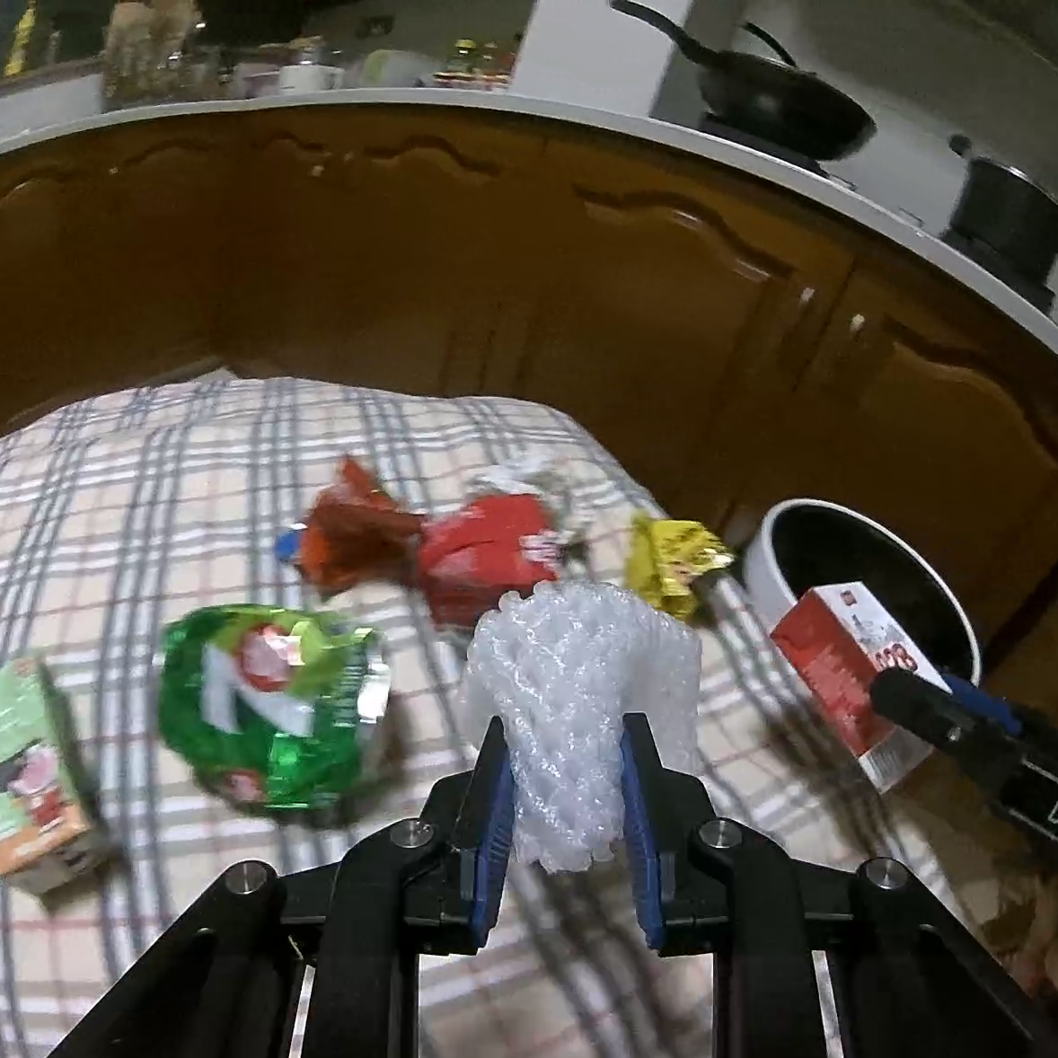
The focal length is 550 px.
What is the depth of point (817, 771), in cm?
24.2
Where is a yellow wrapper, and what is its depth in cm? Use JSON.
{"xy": [671, 553], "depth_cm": 27.9}
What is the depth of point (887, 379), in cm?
56.5
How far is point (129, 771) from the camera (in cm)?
15.7
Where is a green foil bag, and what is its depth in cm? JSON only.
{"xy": [272, 699], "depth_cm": 16.2}
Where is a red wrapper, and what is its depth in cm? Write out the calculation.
Position in the image: (491, 549)
Edge pixels: (421, 588), (551, 527)
Apparent size = sqrt((551 - 421)^2 + (588 - 527)^2) = 144 px
Physical size: about 6.3 cm
Distance = focal length * physical size / apparent size = 550 * 6.3 / 144 = 24.1 cm
